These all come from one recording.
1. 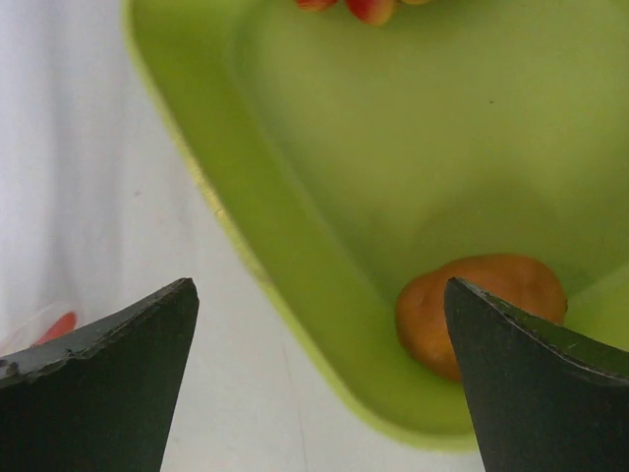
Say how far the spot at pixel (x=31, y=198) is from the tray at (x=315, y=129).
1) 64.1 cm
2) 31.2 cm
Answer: 2)
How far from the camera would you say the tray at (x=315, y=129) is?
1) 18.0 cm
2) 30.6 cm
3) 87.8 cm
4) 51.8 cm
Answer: 2)
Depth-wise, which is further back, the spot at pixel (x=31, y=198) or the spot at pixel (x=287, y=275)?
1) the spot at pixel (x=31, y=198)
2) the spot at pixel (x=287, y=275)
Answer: 1)
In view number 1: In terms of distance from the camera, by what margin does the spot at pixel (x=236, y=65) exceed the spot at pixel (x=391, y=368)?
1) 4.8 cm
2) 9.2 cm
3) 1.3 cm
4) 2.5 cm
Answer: 2)
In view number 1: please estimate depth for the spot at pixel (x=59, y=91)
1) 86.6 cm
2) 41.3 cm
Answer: 2)
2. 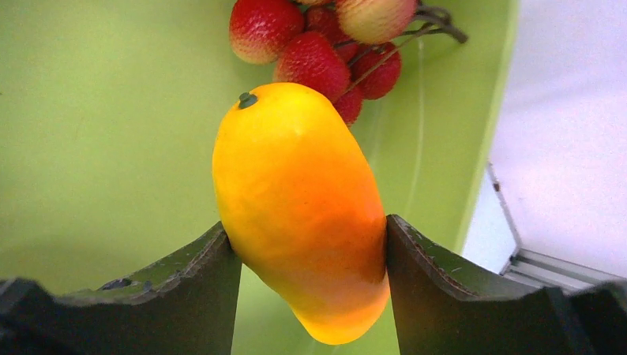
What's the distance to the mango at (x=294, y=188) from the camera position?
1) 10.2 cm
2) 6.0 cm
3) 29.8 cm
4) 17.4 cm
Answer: 1)
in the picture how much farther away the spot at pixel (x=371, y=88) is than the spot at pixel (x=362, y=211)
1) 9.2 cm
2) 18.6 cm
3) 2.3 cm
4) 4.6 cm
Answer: 1)
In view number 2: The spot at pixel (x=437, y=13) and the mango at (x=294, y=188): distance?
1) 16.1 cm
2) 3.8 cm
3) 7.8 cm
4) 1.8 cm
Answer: 1)
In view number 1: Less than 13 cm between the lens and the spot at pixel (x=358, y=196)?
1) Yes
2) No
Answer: 2)
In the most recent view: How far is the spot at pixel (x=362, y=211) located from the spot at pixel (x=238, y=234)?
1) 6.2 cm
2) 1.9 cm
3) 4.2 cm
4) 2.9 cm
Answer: 3)
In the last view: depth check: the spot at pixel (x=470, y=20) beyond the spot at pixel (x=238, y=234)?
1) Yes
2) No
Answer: 1)
